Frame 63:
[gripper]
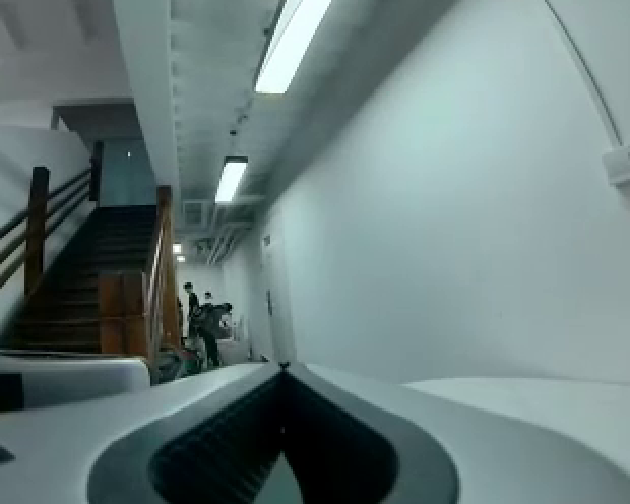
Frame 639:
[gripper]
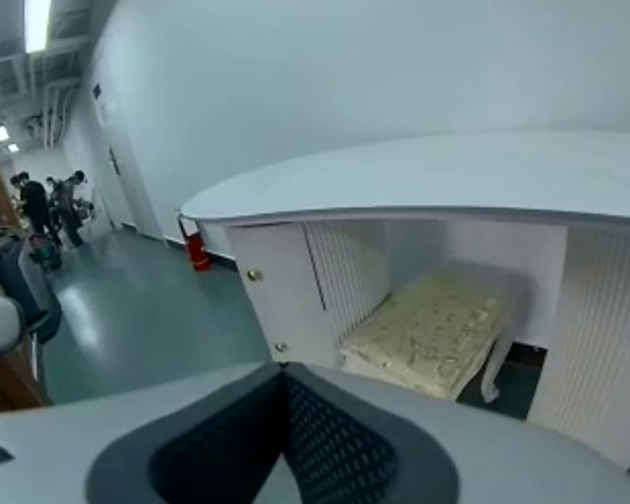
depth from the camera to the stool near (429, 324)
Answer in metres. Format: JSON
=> {"value_m": 0.64}
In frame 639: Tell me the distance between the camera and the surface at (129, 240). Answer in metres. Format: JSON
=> {"value_m": 3.26}
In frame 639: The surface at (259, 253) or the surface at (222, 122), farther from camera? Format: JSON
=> {"value": "surface at (222, 122)"}
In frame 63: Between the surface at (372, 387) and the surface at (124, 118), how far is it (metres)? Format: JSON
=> {"value_m": 5.88}
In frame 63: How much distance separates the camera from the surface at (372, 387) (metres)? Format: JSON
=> {"value_m": 0.10}
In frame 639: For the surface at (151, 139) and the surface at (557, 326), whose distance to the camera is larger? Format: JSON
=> {"value": "surface at (151, 139)"}
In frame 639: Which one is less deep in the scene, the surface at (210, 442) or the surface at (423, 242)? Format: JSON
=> {"value": "surface at (210, 442)"}
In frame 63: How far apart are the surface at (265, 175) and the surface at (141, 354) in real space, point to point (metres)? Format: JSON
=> {"value_m": 3.16}
